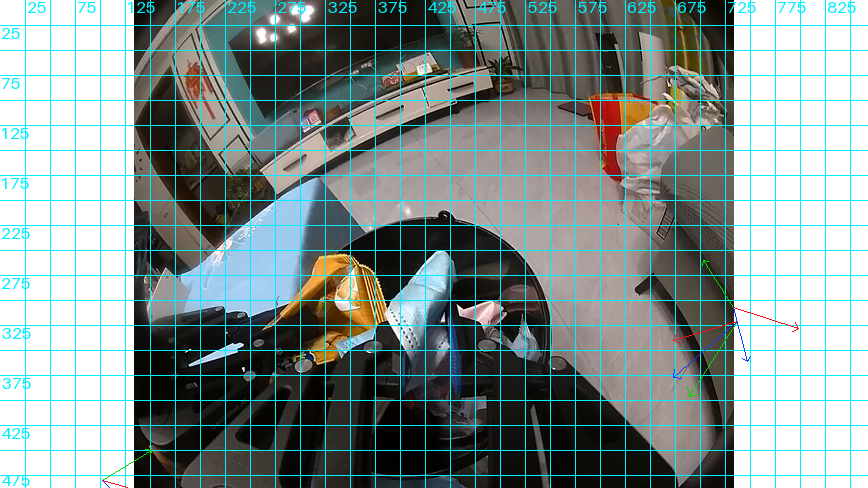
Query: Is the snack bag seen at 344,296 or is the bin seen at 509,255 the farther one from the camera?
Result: The bin.
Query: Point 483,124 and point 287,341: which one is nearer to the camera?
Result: Point 287,341.
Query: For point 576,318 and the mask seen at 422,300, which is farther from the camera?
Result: Point 576,318.
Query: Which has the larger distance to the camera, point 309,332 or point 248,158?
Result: Point 248,158.
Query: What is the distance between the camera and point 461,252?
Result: 21.2 centimetres.
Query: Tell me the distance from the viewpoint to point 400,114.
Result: 154.4 centimetres.
